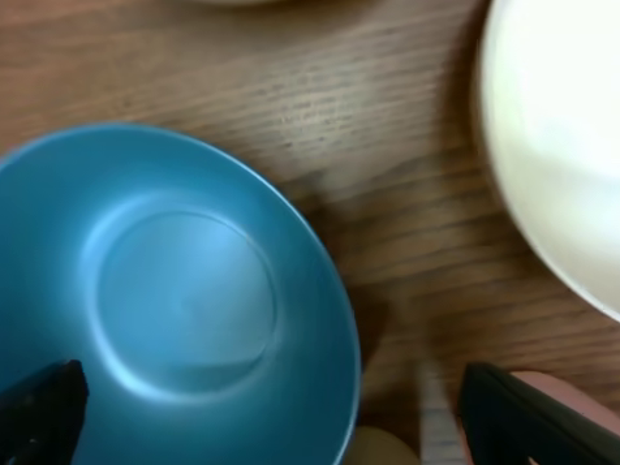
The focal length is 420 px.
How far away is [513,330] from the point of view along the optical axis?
0.200 m

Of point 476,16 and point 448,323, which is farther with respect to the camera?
point 448,323

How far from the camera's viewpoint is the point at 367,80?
0.186m

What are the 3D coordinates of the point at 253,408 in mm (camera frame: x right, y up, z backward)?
(-27, -84, -200)

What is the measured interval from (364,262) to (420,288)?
1.10 inches

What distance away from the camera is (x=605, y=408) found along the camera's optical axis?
20.1 cm

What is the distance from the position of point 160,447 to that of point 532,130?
221 millimetres

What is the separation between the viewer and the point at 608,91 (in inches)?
7.10

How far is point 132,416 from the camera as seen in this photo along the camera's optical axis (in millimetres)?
206

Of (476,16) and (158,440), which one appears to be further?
(158,440)

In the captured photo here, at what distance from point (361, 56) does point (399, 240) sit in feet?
0.270

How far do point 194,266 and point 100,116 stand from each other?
87 mm

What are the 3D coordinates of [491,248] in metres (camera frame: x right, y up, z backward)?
(0.079, -0.007, -0.194)

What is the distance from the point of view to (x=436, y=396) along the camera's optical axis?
208 mm

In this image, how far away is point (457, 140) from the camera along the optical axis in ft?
0.616

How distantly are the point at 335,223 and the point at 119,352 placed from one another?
133mm

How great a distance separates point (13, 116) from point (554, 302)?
0.273 m

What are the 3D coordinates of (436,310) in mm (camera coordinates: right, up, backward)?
(58, -36, -201)

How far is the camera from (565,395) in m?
0.194

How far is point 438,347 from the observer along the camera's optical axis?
204mm

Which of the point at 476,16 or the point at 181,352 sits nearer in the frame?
the point at 476,16
